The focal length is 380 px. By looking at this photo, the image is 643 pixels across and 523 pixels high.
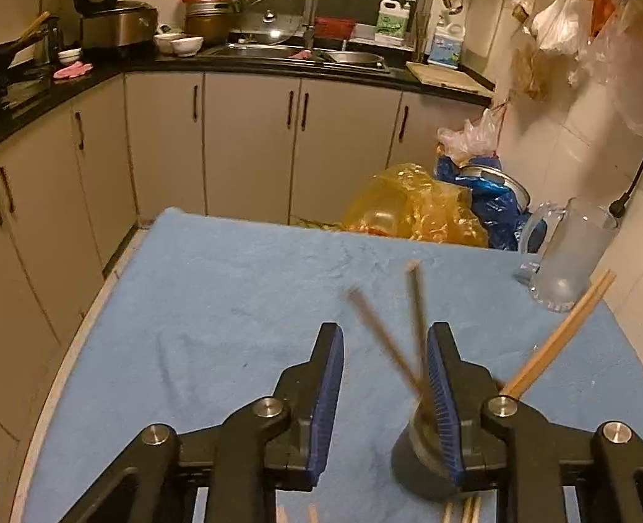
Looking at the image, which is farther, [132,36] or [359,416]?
[132,36]

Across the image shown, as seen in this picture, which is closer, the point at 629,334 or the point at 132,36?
the point at 629,334

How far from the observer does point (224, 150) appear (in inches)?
56.17

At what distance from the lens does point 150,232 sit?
0.51 m

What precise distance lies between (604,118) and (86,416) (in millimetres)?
1011

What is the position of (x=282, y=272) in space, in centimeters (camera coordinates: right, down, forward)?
(-4.9, 1.5, 47.9)

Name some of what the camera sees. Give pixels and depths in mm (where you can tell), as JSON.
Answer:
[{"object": "clear glass mug", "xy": [569, 257]}, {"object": "dark round utensil holder", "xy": [421, 468], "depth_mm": 245}, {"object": "table", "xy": [241, 307], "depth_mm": 428}]

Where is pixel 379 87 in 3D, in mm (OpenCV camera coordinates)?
(192, -616, 1243)

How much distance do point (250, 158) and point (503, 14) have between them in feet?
3.68

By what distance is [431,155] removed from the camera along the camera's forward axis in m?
1.39

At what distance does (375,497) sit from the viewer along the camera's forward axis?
27.2cm

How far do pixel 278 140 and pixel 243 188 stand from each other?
259mm

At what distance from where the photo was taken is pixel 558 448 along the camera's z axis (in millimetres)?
60

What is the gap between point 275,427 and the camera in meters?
0.08

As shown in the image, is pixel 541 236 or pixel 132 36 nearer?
pixel 541 236

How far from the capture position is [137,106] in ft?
4.27

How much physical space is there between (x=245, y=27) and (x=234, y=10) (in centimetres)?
18.5

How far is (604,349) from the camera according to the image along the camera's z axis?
1.335 ft
